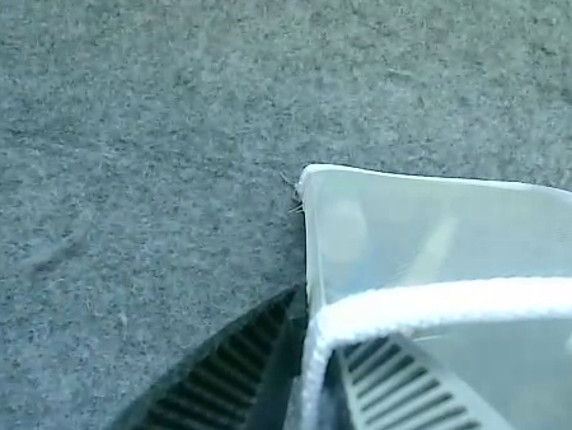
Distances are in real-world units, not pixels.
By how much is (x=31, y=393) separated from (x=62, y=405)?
0.053ft

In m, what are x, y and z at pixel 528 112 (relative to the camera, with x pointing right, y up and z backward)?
(0.131, 0.055, -0.303)

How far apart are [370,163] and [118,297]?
145 millimetres

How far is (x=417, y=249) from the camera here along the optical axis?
0.276 m

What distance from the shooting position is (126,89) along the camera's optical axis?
0.305 meters

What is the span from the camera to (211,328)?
0.954 feet

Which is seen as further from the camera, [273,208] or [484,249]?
[273,208]

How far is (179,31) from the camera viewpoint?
309mm

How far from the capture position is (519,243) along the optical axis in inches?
10.80

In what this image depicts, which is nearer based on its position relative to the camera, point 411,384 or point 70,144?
point 411,384

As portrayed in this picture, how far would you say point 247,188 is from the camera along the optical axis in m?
0.299

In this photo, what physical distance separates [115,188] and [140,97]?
0.162ft

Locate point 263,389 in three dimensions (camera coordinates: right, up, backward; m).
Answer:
(-0.004, -0.032, -0.105)

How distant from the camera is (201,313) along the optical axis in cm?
29.2

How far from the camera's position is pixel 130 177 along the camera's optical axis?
300 mm

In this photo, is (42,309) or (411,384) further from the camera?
(42,309)

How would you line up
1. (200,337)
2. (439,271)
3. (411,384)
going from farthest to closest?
(200,337)
(439,271)
(411,384)

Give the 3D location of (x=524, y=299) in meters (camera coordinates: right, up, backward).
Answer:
(0.047, -0.017, -0.110)

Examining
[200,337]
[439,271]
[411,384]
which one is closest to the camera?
[411,384]

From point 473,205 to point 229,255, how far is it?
126 mm

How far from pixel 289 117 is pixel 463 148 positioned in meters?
0.094

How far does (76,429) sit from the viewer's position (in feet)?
0.939

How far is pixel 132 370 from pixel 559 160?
24.6cm
